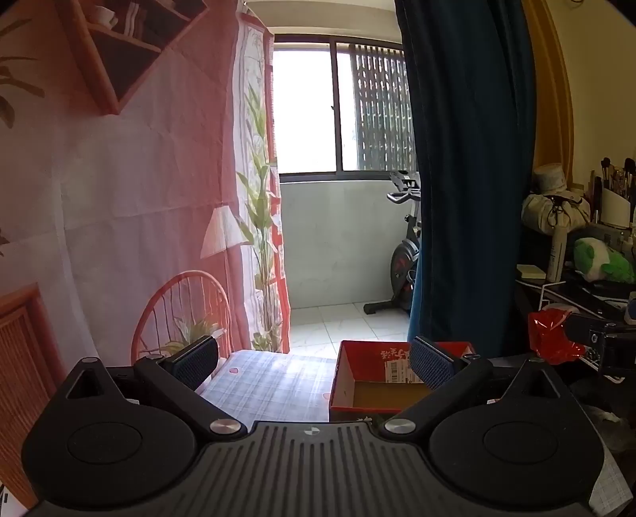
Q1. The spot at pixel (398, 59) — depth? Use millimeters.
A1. 2132 millimeters, roughly.

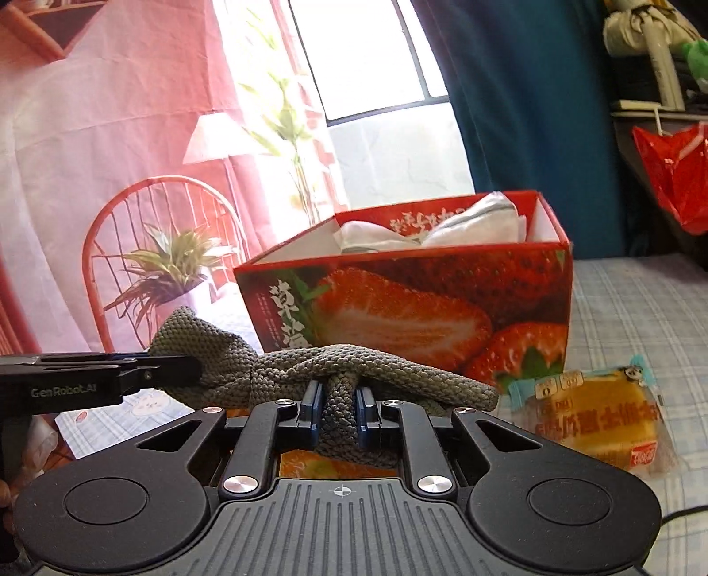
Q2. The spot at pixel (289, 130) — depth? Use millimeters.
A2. 898 millimeters, roughly.

